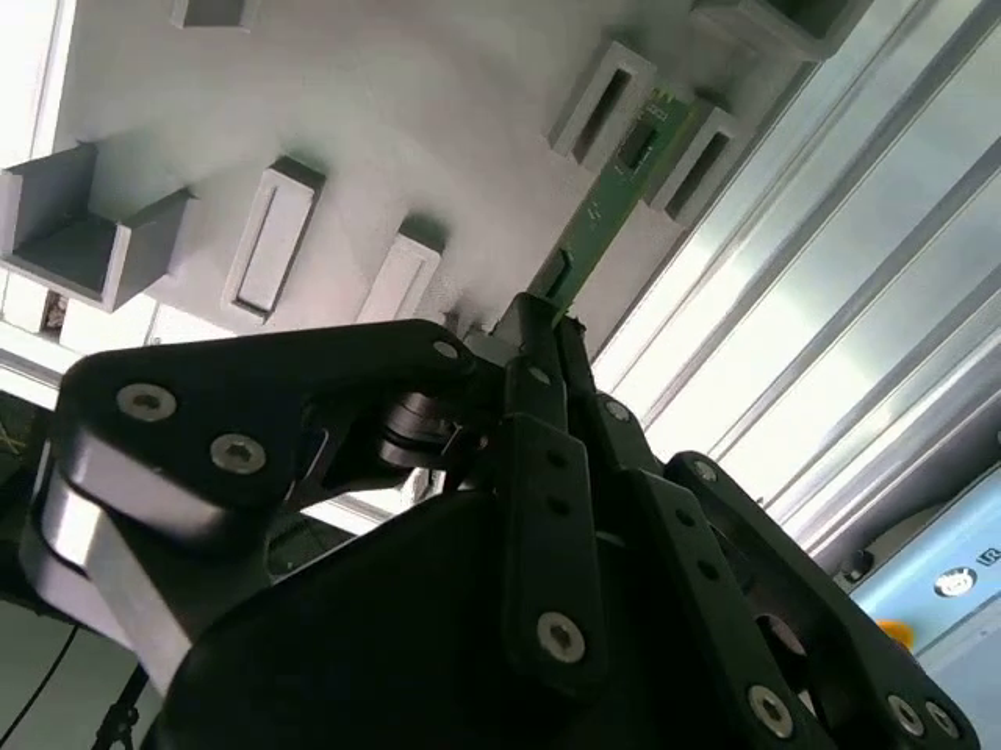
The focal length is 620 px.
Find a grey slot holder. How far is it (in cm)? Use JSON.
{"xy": [290, 186], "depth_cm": 20.7}
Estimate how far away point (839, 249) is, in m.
0.235
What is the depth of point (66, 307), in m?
0.255
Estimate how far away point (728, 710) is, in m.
0.063
